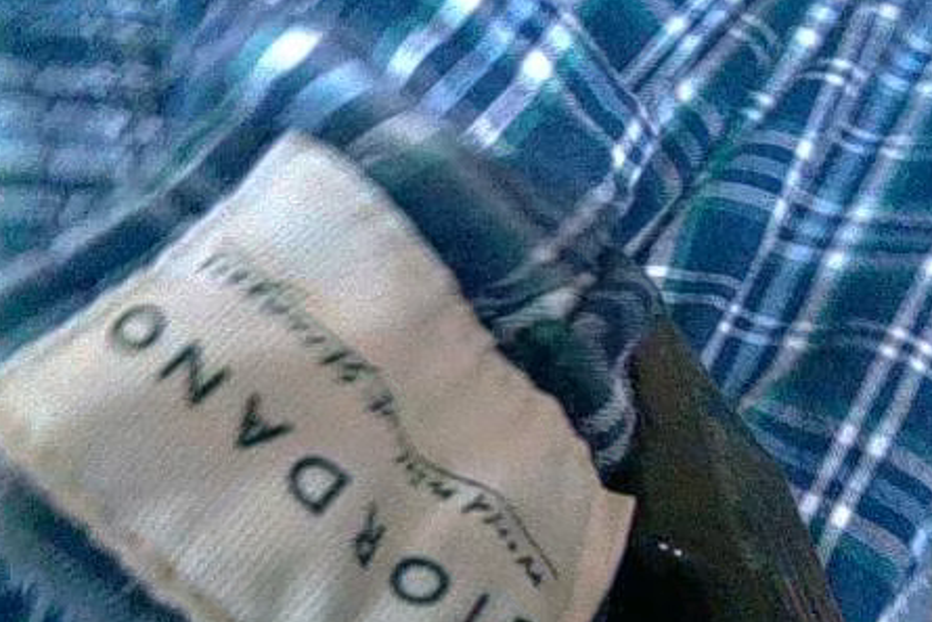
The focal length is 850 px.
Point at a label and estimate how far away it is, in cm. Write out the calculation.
Position in the image: (298, 438)
Endpoints: (186, 616), (505, 358)
Span in the image = sqrt((505 - 186)^2 + (616 - 358)^2) = 410 px
Actual span ≈ 2.9 cm
Depth = focal length * actual span / span in the image = 850 * 2.9 / 410 = 6.0 cm
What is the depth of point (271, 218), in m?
0.063
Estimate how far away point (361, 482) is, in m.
0.060
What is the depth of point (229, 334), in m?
0.060
